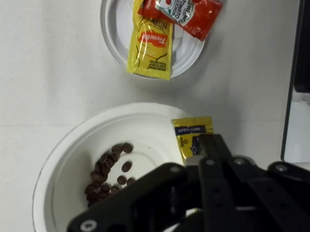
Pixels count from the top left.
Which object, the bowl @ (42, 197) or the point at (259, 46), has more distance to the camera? The point at (259, 46).
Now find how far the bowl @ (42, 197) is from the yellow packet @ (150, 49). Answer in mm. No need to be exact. About 140 mm.
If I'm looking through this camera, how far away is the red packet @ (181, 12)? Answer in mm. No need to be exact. About 212 mm.
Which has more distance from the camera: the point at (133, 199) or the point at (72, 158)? The point at (72, 158).
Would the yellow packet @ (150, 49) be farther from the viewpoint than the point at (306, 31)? No.
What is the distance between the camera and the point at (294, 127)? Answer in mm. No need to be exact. About 280 mm.
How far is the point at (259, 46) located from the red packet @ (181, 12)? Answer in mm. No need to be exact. About 96 mm.
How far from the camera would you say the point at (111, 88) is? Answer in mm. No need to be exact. About 229 mm.
